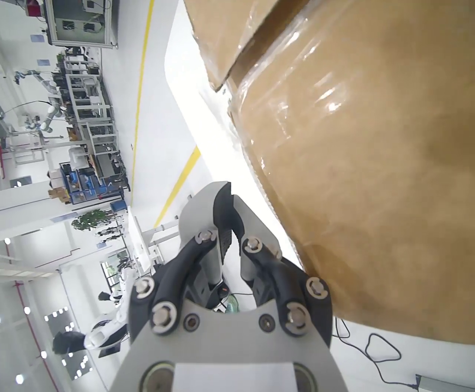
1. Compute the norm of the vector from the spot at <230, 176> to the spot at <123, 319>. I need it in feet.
roughly 5.2 feet
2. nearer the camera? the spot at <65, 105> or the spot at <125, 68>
the spot at <125, 68>
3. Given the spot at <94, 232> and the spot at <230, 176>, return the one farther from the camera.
the spot at <94, 232>
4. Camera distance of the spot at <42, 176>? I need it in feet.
roughly 15.8 feet
